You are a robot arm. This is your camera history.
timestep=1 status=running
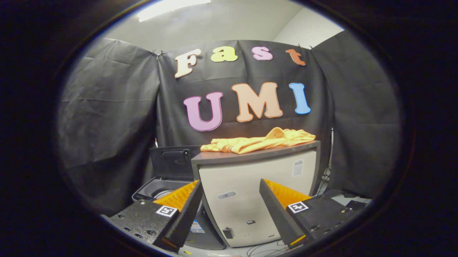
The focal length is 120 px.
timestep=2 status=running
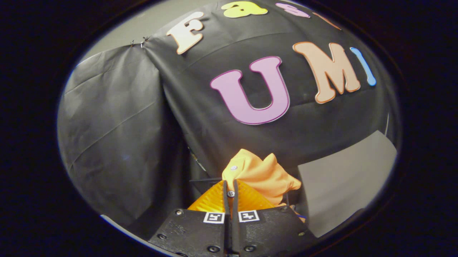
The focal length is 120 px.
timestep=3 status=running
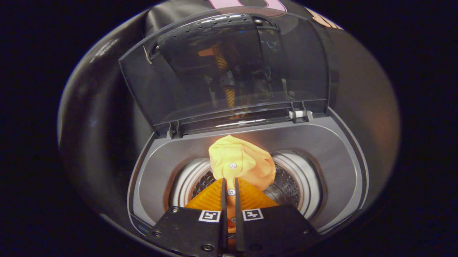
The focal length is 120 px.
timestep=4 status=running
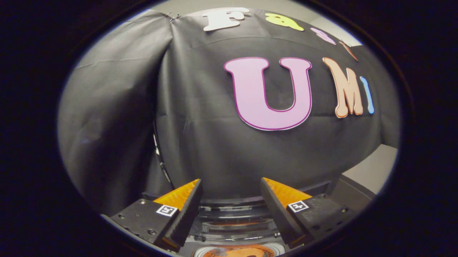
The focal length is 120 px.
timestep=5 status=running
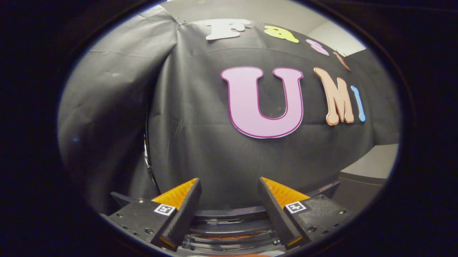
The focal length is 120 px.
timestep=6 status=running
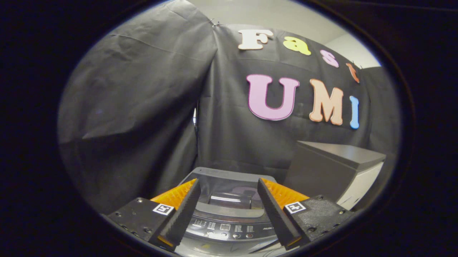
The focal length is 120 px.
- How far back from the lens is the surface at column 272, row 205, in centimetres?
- 7.8 cm
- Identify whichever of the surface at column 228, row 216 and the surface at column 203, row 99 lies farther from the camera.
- The surface at column 203, row 99
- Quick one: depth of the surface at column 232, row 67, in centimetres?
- 50.2 cm
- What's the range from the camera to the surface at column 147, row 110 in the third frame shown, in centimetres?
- 22.9 cm
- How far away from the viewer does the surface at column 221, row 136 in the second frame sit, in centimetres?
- 52.5 cm
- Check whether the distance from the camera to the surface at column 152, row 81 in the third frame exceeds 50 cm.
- No
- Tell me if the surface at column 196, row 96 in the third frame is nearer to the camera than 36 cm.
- Yes
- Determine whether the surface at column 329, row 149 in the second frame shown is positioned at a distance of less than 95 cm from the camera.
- Yes
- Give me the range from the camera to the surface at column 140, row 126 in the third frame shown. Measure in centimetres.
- 25.4 cm
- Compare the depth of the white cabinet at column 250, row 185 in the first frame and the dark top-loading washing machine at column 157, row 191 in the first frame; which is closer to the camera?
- The white cabinet
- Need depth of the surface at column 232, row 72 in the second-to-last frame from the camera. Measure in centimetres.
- 31.5 cm
